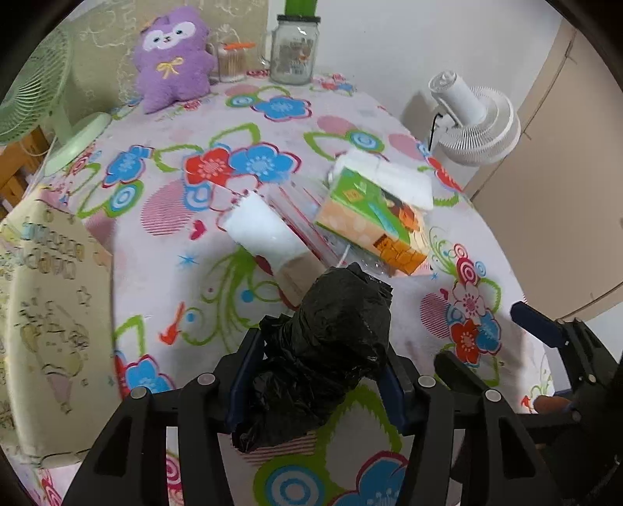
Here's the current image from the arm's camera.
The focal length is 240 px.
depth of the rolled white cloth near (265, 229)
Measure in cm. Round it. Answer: 16 cm
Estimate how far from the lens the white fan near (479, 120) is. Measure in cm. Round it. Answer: 42 cm
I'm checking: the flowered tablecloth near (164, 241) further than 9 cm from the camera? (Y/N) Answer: Y
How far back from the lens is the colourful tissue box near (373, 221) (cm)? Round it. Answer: 13 cm
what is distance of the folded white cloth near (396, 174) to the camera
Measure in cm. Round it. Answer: 18 cm
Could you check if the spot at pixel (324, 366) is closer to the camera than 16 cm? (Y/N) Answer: Y
